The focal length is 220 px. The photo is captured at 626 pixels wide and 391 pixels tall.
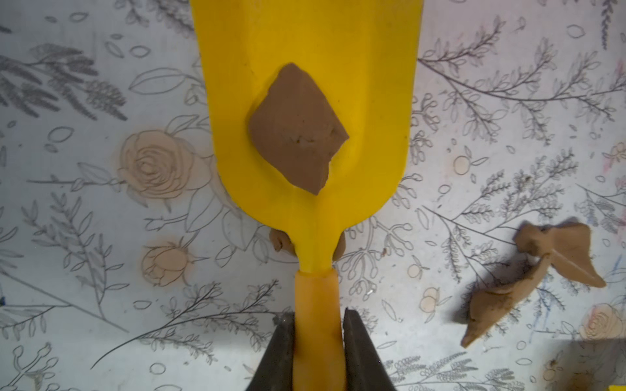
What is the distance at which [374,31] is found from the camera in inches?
3.23

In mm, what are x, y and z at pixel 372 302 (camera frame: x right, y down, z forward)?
(28, 51, 112)

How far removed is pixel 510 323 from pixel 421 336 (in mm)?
56

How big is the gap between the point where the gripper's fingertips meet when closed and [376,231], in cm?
4.6

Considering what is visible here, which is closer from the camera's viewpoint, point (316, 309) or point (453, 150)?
point (316, 309)

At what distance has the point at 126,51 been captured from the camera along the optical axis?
0.273ft

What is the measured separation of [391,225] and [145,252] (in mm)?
111

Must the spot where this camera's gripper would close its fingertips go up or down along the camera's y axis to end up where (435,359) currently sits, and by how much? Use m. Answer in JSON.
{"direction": "down", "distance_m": 0.035}

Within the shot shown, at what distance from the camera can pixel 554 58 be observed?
4.27 inches

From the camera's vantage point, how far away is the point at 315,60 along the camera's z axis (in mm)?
82

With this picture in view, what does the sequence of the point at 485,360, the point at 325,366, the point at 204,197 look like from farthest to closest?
1. the point at 485,360
2. the point at 204,197
3. the point at 325,366

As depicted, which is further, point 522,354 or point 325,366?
point 522,354

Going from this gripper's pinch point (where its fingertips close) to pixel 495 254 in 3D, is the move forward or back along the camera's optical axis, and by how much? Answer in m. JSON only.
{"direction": "forward", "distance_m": 0.024}

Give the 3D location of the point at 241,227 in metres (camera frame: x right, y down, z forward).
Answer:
(-0.034, 0.013, 0.098)

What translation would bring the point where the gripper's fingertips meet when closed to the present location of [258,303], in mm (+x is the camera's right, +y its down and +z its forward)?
(-28, -3, 9)

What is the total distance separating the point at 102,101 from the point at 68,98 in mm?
11

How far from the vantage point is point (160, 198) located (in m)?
0.092

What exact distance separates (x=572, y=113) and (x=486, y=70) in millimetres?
56

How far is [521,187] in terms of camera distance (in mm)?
116

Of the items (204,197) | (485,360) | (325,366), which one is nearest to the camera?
(325,366)

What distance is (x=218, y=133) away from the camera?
80 mm

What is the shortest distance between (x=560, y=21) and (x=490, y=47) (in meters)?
0.039

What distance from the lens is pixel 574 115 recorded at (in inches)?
4.51

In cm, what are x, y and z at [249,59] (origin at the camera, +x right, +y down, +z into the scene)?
(-2.4, -4.6, 7.9)

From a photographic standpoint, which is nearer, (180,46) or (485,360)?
(180,46)

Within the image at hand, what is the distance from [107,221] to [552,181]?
21.5cm

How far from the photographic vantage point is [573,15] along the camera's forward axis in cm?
10.7
